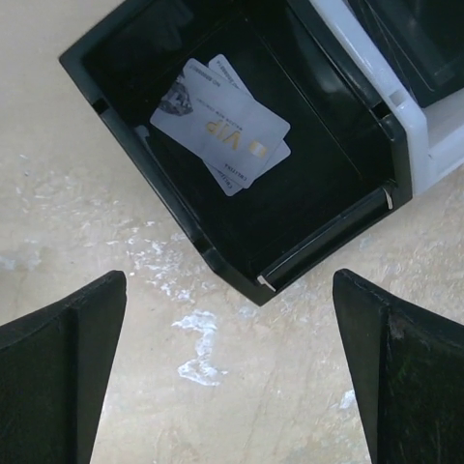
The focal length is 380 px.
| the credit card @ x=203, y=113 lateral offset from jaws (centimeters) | left: 1.8 |
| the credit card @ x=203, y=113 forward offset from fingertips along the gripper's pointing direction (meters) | 0.154 |
